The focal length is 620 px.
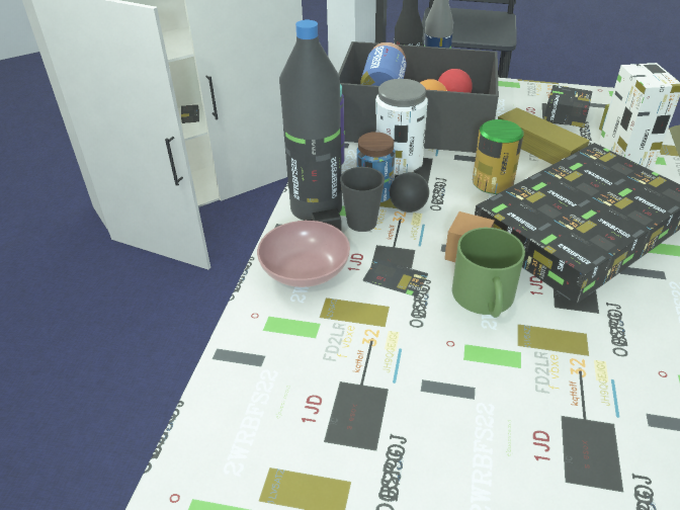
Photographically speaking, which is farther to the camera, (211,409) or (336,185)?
(336,185)

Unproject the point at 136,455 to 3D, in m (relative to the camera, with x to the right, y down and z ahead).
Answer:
(-0.557, 0.550, 1.737)

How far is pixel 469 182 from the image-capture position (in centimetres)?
111.1

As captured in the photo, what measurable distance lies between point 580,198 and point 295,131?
0.458m

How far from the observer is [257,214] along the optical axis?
255.9 centimetres

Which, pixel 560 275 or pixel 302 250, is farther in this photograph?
pixel 302 250

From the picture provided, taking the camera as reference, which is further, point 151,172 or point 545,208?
point 151,172

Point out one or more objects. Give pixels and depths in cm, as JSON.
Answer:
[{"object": "ball", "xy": [409, 192], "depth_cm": 100.1}, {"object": "bottle", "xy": [312, 125], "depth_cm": 91.5}, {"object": "jar", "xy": [384, 65], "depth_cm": 117.2}]

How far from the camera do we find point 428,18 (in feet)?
4.321

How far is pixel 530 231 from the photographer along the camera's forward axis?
2.993 ft

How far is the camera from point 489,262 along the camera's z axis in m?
0.915

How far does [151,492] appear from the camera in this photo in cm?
67.9

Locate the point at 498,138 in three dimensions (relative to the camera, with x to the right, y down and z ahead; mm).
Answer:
(260, -192, 1014)

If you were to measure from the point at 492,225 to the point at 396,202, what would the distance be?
0.552 ft

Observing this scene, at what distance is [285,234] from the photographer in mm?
969

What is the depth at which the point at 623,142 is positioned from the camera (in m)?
1.110

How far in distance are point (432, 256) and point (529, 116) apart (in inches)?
16.92

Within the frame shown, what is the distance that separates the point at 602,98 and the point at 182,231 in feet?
4.780
